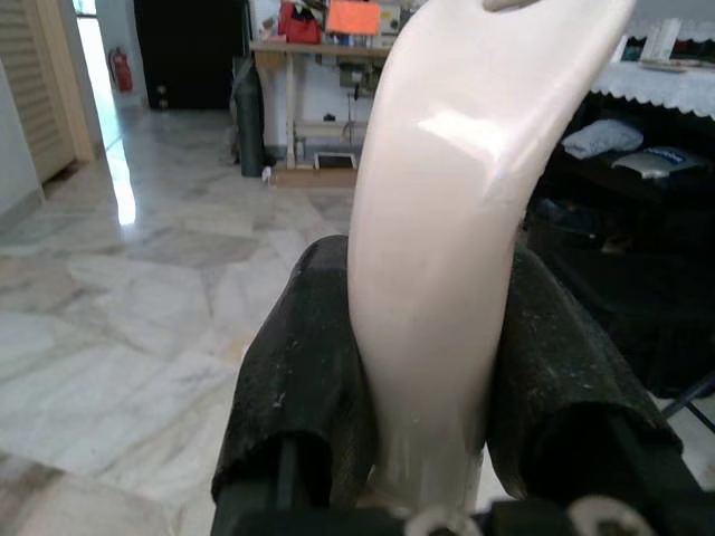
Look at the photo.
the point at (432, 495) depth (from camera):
0.068m
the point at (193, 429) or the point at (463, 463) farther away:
the point at (193, 429)
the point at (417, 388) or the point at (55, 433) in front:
the point at (417, 388)
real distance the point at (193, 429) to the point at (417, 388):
1.058m
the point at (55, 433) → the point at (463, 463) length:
1.160m
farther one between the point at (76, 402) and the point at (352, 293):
the point at (76, 402)
